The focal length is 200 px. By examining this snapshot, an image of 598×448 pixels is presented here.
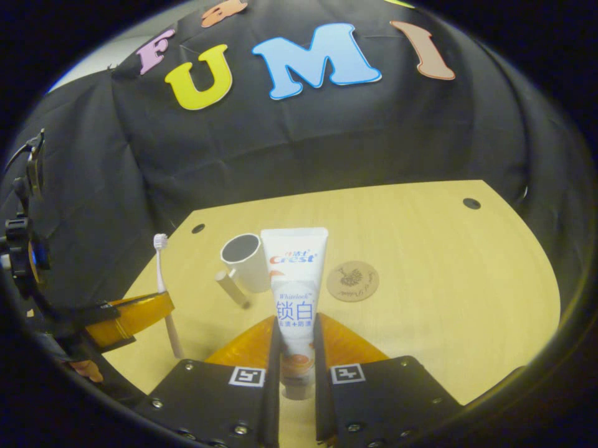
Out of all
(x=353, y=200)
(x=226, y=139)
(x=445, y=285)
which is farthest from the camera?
(x=226, y=139)

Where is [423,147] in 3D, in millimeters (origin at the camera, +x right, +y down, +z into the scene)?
(391, -277, 501)

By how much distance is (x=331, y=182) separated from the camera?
0.684 m

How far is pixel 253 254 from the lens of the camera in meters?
0.310

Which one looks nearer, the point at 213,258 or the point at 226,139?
the point at 213,258

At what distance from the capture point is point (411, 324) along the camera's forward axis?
0.741 ft

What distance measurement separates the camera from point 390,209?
1.619ft

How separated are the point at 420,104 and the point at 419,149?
0.168m

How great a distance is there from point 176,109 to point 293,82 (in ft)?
1.672

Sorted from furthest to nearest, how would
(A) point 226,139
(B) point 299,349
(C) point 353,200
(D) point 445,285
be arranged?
(A) point 226,139
(C) point 353,200
(D) point 445,285
(B) point 299,349

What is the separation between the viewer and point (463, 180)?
515mm

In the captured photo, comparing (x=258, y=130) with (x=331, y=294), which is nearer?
(x=331, y=294)

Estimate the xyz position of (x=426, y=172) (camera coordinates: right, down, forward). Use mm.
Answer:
(423, -198, 550)

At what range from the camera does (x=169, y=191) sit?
0.870 meters

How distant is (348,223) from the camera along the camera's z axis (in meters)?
0.487

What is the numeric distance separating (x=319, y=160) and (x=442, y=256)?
1.636 ft

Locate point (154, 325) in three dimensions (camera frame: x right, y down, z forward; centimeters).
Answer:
(-32.9, 26.1, 31.2)

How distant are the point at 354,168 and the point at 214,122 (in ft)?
1.811

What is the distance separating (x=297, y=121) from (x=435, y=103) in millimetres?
458

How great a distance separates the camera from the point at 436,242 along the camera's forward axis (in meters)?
0.347

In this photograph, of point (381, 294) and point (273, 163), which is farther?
point (273, 163)

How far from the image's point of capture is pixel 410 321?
23.1 cm

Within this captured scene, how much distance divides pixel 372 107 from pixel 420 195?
0.330 meters
